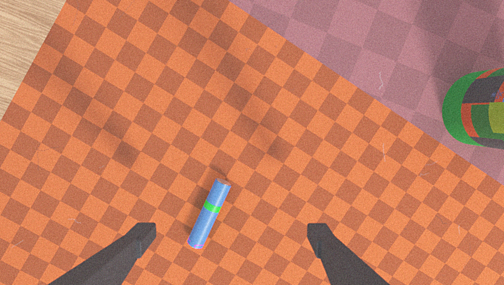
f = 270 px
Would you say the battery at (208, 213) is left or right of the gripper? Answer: Confirmed: left.
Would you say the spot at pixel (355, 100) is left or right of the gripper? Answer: Confirmed: right.
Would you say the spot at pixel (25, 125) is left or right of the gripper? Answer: Confirmed: left.
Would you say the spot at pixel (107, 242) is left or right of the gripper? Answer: Confirmed: left.
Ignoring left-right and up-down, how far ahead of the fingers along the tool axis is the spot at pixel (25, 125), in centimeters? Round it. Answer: Still 3 centimeters.
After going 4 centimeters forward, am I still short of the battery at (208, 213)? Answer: no
